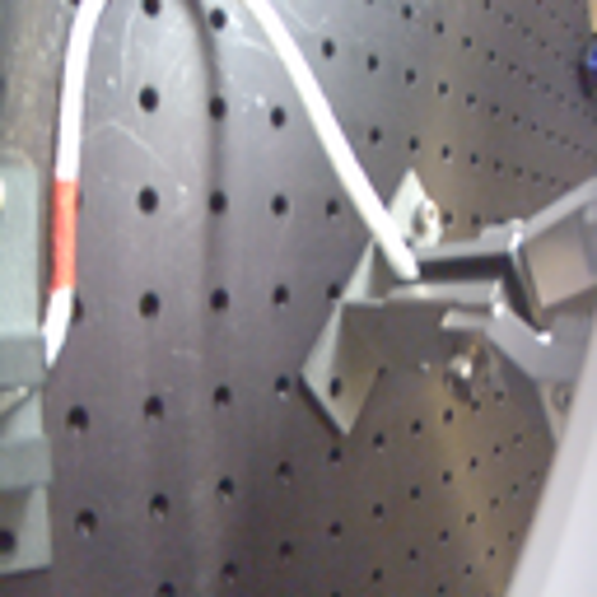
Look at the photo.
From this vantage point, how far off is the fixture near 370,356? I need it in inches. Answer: 7.9
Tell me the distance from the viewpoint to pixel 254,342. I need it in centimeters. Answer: 17.1
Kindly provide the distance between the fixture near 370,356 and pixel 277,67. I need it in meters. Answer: 0.094
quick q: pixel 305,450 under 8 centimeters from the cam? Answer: No.
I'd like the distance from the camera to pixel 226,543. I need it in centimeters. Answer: 16.6
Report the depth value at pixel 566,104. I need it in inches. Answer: 12.8
